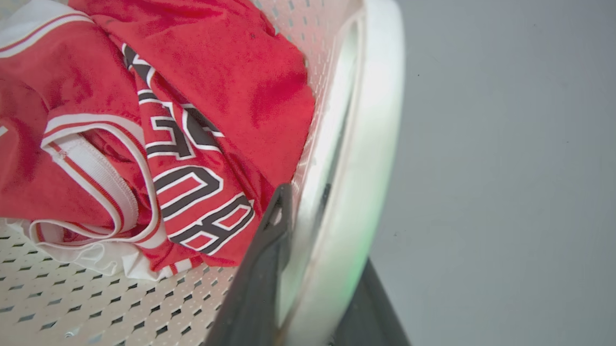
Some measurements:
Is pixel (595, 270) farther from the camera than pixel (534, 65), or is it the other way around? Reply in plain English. Given pixel (595, 270) and pixel (534, 65), the farther one from the lens is pixel (534, 65).
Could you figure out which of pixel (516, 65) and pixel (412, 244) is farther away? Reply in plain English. Comparing pixel (412, 244) and pixel (516, 65), the more distant object is pixel (516, 65).
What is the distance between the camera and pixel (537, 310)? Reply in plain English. Pixel (537, 310) sits 31.3 cm from the camera.
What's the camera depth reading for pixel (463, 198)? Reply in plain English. Pixel (463, 198) is at a depth of 32.6 cm.
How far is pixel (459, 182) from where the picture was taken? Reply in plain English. From the viewpoint of this photo, pixel (459, 182) is 32.7 cm away.
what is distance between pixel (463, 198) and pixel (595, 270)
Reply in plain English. distance from pixel (463, 198) to pixel (595, 270) is roughly 18.1 cm
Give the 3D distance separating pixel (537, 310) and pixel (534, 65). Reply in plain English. The actual distance between pixel (537, 310) and pixel (534, 65) is close to 33.4 cm.
